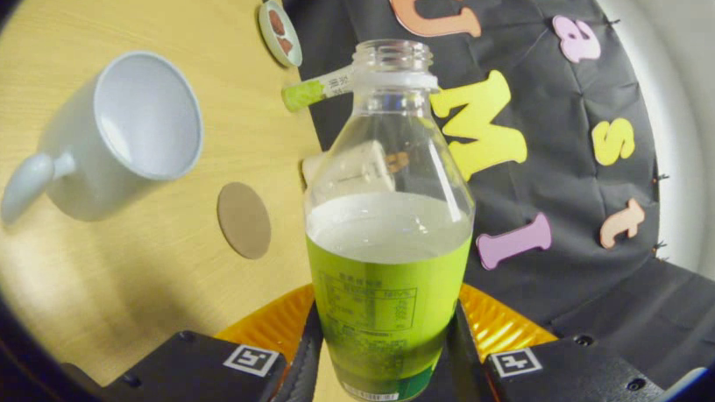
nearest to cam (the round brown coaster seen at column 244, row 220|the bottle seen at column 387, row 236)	The bottle.
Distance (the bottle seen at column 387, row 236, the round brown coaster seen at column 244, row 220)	27.6 cm.
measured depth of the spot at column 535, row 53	66.6 cm.
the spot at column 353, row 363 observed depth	11.5 cm.
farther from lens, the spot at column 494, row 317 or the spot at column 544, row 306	The spot at column 544, row 306.
